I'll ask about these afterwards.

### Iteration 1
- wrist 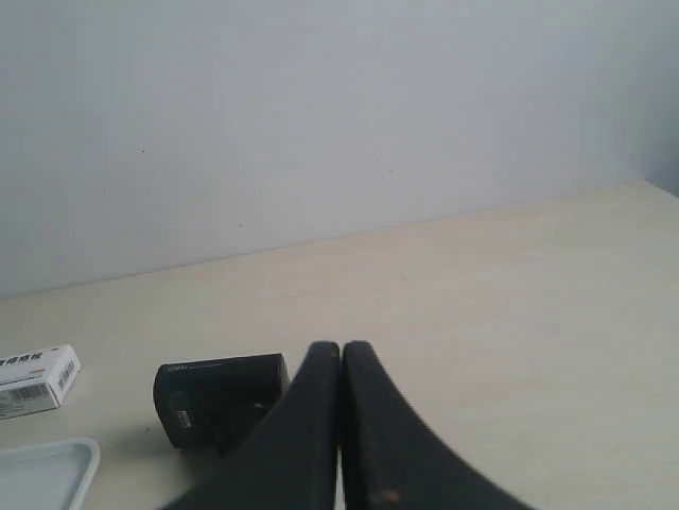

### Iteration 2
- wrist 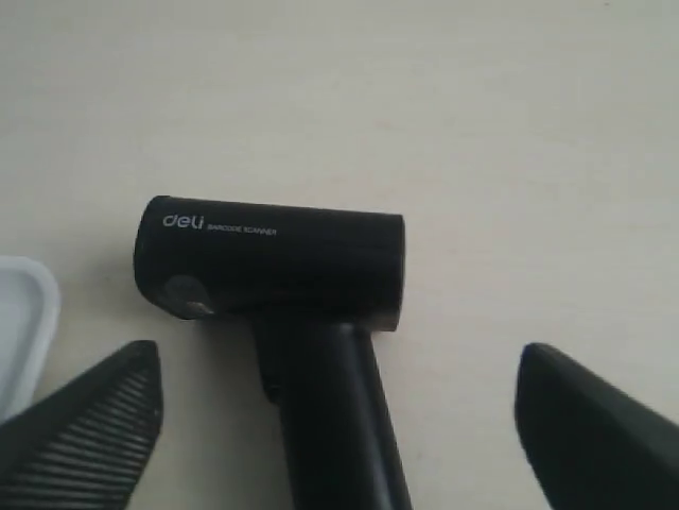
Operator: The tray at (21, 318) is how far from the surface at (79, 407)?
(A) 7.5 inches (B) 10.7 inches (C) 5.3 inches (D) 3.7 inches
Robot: A
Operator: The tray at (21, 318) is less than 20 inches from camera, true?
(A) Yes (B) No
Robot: A
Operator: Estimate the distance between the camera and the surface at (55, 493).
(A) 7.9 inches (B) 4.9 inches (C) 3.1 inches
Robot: C
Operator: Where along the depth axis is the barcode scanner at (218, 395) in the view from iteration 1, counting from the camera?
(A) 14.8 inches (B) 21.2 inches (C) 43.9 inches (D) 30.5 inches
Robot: A
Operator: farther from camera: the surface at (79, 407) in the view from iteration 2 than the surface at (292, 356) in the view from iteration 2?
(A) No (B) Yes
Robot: A
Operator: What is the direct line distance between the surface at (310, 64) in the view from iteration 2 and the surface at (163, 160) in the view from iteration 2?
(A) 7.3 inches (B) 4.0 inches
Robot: B
